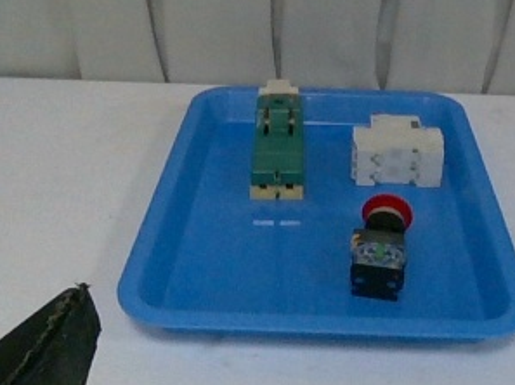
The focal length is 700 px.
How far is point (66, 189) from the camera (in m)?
0.584
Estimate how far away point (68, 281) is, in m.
0.485
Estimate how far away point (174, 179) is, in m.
0.539
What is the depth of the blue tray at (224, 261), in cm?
50.7
